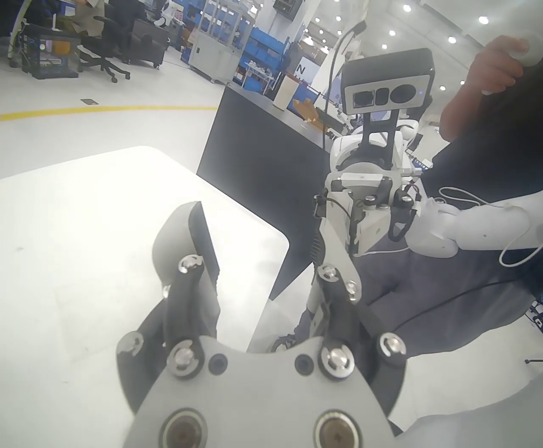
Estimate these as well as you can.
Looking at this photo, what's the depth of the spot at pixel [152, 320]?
2.8 inches
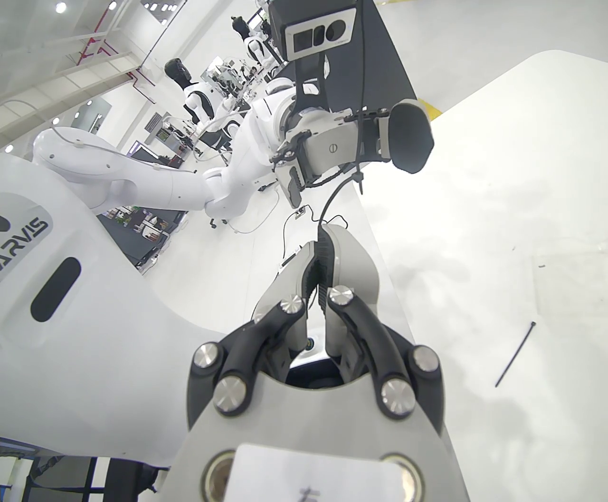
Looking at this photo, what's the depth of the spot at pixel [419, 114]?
7.3 inches
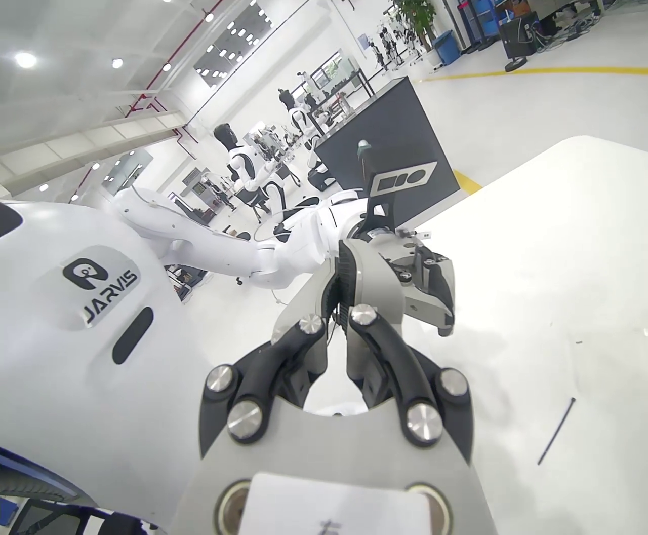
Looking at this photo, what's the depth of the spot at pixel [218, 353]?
88.5 inches
